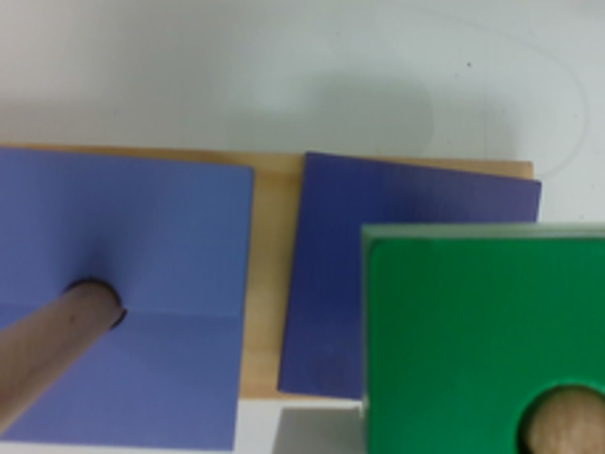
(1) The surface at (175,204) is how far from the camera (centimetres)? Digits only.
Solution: 21
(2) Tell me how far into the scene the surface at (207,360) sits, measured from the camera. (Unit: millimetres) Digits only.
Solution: 216
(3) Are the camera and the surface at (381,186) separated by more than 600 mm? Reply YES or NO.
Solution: NO
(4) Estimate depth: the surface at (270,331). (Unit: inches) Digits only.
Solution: 11
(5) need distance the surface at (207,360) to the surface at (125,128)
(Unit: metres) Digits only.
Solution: 0.11
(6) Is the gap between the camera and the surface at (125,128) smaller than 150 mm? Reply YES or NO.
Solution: NO
